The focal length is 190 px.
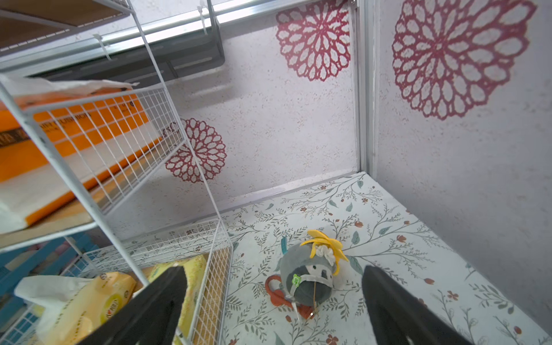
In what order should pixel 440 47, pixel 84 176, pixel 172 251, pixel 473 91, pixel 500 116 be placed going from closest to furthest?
pixel 84 176 → pixel 500 116 → pixel 473 91 → pixel 440 47 → pixel 172 251

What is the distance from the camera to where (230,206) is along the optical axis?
0.591 metres

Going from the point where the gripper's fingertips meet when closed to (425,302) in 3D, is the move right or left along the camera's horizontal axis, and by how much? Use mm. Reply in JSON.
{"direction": "right", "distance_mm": 206}

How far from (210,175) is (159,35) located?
0.317 meters

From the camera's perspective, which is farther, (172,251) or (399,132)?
(172,251)

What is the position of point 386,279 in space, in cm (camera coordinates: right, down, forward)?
(4.9, 4.4, 8.3)

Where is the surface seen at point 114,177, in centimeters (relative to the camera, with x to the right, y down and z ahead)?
(-13.5, 0.7, 16.4)

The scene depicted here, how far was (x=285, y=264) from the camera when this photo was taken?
294mm

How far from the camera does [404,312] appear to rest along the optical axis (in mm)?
70

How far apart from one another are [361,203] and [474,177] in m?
0.198

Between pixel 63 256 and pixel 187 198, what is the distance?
302 millimetres

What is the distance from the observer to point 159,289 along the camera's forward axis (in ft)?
0.261

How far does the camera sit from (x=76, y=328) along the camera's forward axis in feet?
0.916

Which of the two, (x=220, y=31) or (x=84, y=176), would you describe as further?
(x=220, y=31)

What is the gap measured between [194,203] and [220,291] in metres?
0.305

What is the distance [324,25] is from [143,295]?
534 mm

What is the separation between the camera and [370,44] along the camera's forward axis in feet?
1.389

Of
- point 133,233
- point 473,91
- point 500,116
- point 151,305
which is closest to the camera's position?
point 151,305

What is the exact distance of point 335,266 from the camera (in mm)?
301

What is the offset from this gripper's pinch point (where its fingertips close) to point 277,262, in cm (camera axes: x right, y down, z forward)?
(0.7, 11.7, 27.8)

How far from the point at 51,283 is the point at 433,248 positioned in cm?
63.4

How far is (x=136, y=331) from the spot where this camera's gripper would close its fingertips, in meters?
0.056

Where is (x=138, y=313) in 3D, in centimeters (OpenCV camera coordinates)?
(-4.7, 4.7, 6.8)

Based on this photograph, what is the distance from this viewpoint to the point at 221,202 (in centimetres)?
59.3

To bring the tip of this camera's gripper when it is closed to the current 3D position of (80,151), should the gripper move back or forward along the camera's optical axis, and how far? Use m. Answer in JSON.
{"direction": "forward", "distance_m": 0.064}

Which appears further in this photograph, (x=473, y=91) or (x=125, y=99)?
(x=473, y=91)

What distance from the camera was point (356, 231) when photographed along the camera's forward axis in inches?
15.14
